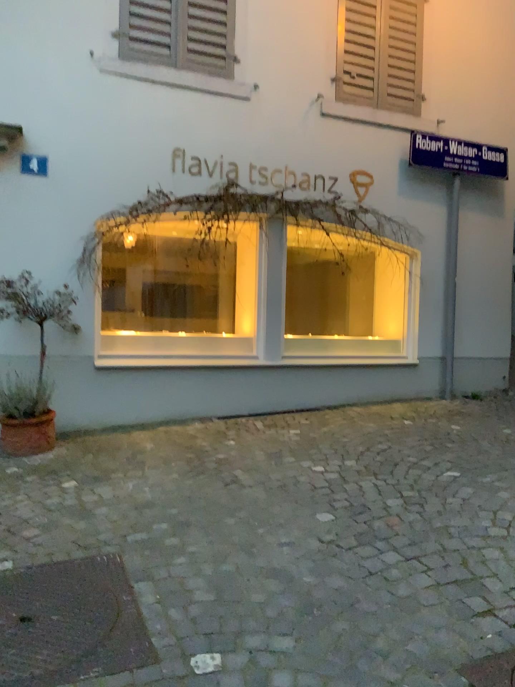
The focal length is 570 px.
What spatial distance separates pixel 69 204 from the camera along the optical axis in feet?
14.9

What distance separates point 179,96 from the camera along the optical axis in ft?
16.0

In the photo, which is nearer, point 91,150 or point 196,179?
point 91,150

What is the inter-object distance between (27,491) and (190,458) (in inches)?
41.2

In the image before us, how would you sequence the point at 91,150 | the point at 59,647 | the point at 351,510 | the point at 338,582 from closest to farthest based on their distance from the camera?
the point at 59,647, the point at 338,582, the point at 351,510, the point at 91,150

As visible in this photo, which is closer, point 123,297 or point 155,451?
point 155,451

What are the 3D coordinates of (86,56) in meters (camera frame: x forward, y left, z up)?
(4.53, 1.36, 2.23)

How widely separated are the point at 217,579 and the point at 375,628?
2.17 feet

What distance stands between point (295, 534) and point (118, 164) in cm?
333

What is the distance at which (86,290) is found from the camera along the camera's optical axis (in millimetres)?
4664

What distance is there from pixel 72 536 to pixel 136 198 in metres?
2.93

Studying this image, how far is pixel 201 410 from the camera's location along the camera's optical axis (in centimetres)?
490

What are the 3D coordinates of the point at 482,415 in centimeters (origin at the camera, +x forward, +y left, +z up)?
(492, -196, -69)

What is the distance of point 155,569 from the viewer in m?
2.43

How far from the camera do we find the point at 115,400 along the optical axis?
477 centimetres

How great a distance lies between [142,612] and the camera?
2.12 meters

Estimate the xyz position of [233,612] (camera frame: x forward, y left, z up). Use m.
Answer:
(2.13, 0.09, -1.03)

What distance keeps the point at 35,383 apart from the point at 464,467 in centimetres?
302

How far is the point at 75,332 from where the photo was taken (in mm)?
4648

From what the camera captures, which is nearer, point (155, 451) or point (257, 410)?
point (155, 451)

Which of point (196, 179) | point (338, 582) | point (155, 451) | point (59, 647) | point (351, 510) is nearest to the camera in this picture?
point (59, 647)

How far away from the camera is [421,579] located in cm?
236

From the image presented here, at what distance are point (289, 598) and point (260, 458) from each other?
1644 mm
